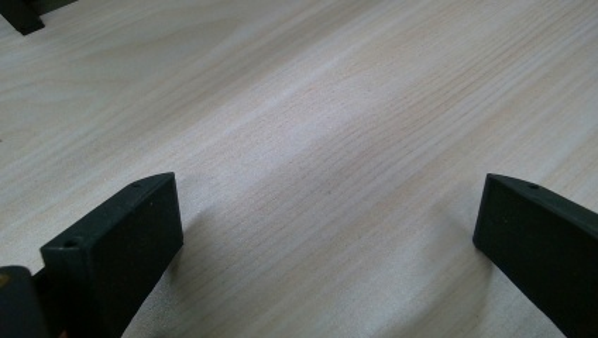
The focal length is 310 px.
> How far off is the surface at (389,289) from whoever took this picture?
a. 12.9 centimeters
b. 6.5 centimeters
a. 12.9 centimeters
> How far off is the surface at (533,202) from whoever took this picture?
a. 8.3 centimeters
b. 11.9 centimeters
a. 8.3 centimeters
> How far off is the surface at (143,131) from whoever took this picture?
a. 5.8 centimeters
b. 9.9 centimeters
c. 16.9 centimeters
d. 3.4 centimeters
c. 16.9 centimeters
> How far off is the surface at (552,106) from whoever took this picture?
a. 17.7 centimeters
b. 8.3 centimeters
a. 17.7 centimeters
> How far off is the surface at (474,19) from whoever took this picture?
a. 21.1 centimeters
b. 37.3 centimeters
a. 21.1 centimeters
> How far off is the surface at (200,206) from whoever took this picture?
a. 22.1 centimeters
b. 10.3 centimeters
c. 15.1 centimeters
c. 15.1 centimeters
